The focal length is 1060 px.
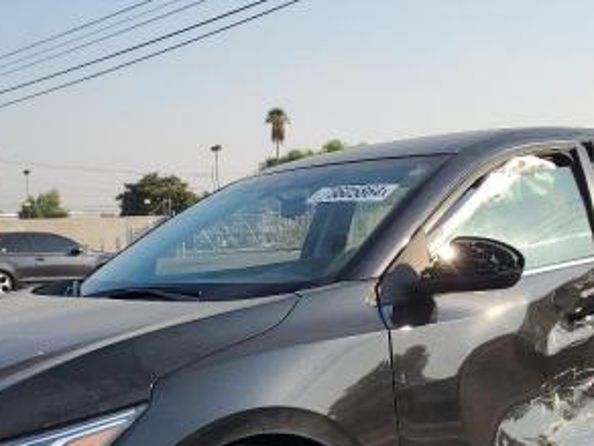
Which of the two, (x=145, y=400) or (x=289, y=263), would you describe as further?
(x=289, y=263)

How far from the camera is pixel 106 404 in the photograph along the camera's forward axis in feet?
8.85

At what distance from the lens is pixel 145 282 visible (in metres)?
3.92

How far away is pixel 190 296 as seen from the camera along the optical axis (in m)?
3.48

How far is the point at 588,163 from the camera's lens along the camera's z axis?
4225 millimetres

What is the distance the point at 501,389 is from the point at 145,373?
1.27 m

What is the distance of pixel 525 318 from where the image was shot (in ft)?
11.8

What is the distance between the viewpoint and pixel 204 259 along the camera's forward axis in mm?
3951

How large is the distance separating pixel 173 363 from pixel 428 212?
3.76 feet

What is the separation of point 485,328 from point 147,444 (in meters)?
1.29

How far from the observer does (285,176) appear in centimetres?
443

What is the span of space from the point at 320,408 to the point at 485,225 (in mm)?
1103

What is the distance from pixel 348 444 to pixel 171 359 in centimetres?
59

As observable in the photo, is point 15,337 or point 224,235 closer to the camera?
point 15,337

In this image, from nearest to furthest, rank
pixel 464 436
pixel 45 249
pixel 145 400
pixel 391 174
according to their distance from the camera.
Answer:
pixel 145 400 < pixel 464 436 < pixel 391 174 < pixel 45 249

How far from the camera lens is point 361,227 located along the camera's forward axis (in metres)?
3.63

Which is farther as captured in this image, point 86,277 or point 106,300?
point 86,277

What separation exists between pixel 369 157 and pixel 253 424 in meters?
1.62

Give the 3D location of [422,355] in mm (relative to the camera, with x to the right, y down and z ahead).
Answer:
(387, 410, 3266)

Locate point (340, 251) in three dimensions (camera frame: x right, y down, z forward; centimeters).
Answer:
(14, 10, 353)

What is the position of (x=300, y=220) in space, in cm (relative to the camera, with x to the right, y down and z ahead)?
(1, -1, 391)

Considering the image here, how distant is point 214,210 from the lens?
4.42 meters

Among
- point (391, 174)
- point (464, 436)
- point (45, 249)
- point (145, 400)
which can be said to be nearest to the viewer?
point (145, 400)
